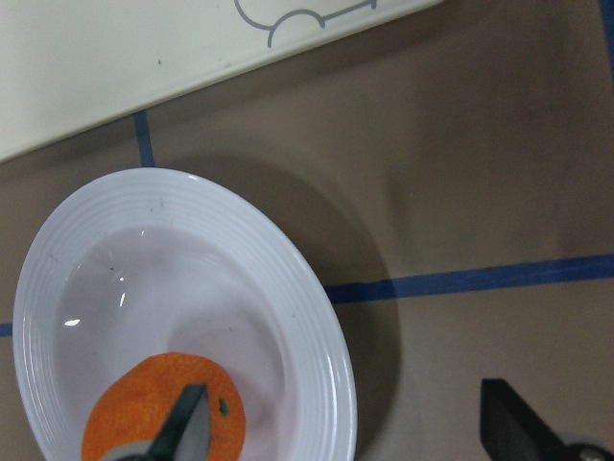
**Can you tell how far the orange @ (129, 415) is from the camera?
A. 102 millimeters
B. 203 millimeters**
B

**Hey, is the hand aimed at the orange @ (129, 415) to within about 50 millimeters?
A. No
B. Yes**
A

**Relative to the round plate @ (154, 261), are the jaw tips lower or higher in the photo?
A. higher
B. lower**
B

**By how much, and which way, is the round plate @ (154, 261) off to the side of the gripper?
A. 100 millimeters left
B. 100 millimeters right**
A

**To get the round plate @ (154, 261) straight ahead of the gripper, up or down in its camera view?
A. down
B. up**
B

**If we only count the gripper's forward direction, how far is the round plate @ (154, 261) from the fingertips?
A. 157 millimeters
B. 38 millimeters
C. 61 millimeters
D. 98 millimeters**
D

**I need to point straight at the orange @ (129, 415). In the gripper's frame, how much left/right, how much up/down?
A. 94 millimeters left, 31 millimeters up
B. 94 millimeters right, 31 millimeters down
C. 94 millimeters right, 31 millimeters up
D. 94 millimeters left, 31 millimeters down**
D

